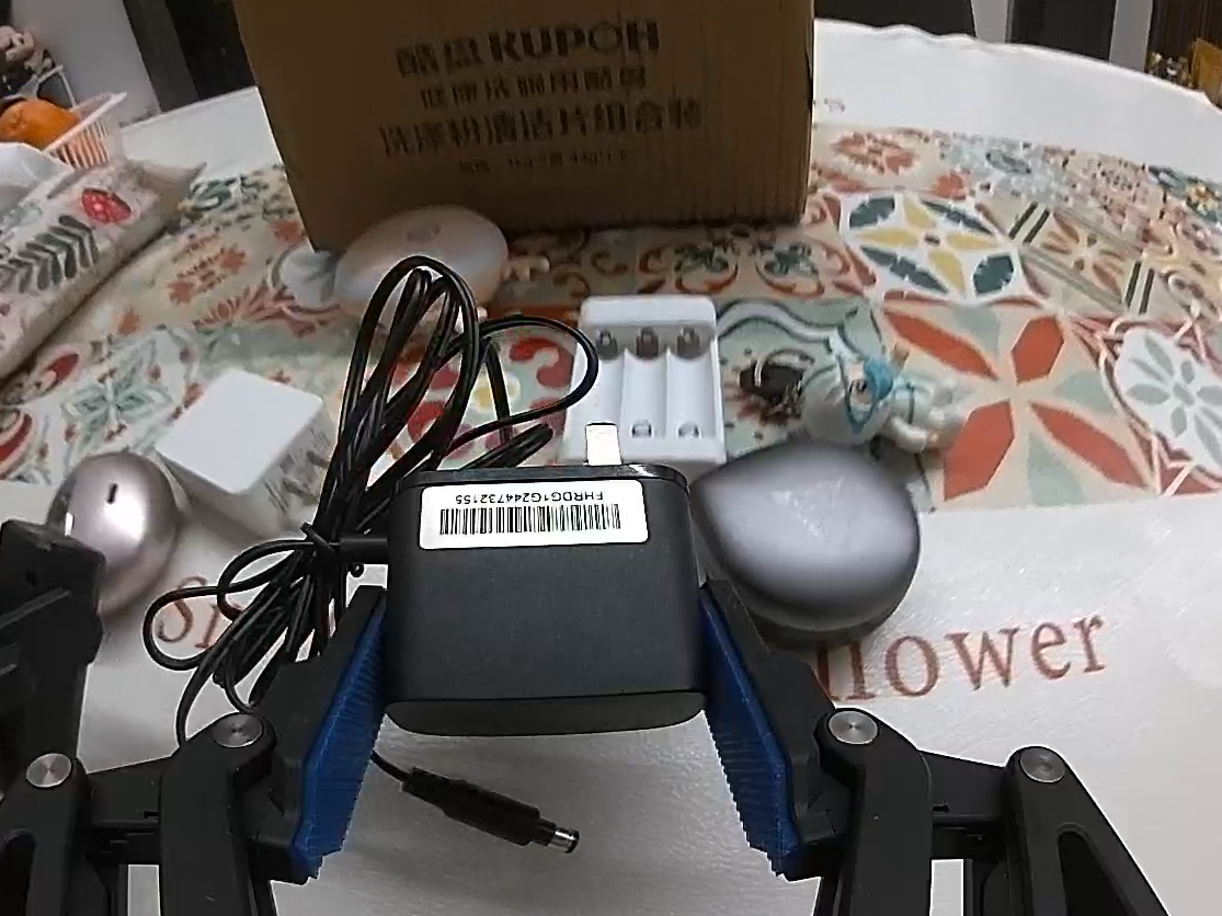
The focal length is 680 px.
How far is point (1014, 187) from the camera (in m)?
0.289
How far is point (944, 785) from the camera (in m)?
0.066
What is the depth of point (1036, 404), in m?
0.187
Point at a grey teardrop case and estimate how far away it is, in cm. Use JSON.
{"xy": [806, 537], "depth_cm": 14.3}
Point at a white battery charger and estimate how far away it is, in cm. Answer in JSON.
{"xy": [658, 378], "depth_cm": 21.3}
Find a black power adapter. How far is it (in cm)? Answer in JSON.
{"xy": [543, 592], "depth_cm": 10.0}
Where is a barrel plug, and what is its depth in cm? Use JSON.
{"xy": [499, 811], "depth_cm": 13.2}
